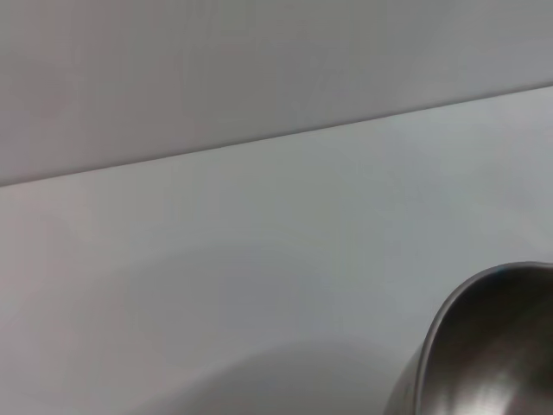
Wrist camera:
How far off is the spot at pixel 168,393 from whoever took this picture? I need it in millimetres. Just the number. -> 295
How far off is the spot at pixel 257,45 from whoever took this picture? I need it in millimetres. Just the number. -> 351
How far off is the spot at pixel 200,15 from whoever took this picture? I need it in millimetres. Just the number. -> 310
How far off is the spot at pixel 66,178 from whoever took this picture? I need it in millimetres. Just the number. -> 371
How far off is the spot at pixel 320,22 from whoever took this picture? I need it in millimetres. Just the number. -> 359
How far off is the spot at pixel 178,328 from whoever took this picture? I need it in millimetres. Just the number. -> 320
